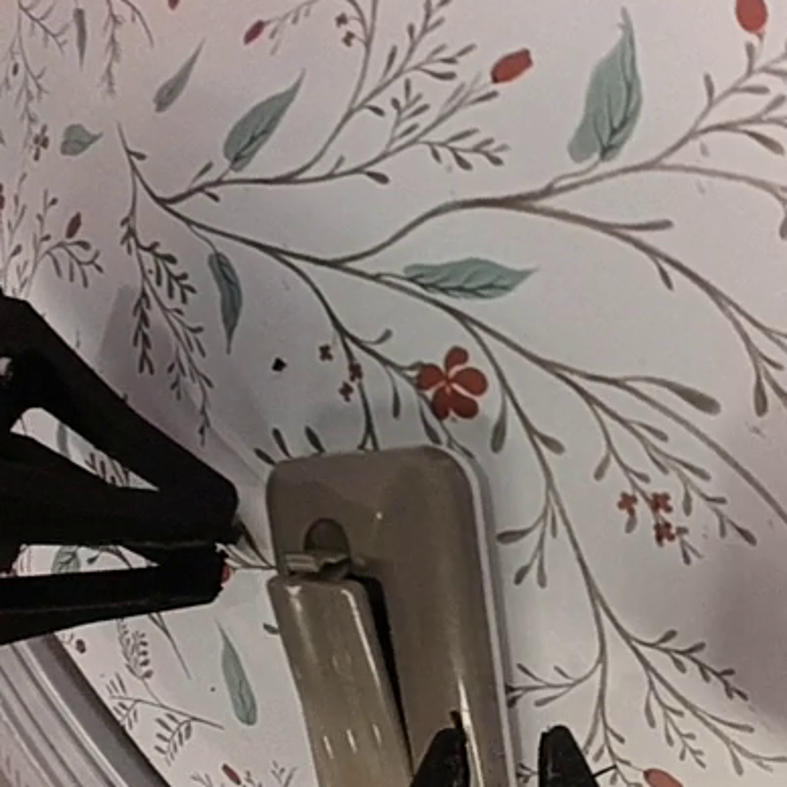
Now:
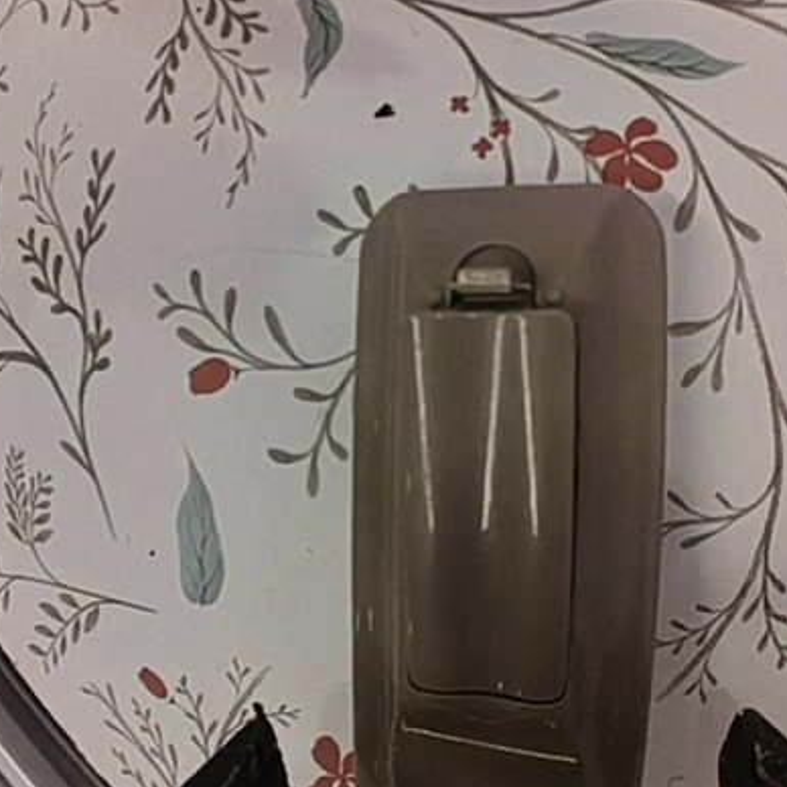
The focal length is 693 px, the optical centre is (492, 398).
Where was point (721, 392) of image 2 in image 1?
[546, 587]
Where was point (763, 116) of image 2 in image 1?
[558, 324]
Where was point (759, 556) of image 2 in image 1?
[597, 715]
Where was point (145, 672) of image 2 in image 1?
[225, 767]
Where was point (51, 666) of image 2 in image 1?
[170, 761]
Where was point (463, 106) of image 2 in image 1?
[328, 354]
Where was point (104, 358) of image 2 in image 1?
hidden
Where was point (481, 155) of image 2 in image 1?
[346, 398]
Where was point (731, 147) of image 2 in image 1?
[530, 362]
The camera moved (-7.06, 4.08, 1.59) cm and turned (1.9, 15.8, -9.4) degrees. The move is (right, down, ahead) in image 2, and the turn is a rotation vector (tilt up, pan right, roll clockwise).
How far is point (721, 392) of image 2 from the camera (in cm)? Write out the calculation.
Match in image 1: (546, 587)
Lens distortion: too large to triangulate
Depth by eye: about 11.2 cm
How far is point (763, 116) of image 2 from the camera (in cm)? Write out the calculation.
Match in image 1: (558, 324)
Lens distortion: too large to triangulate
Depth by eye: about 11.2 cm
